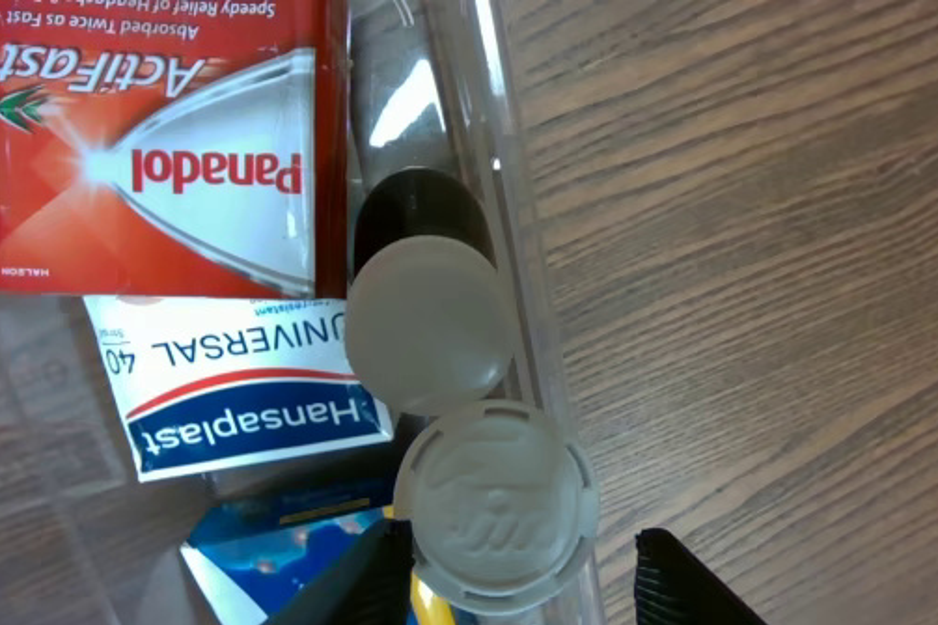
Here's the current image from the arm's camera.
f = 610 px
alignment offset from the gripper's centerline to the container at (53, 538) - 7 inches to the left and 4 inches down
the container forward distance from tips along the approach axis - 4 inches
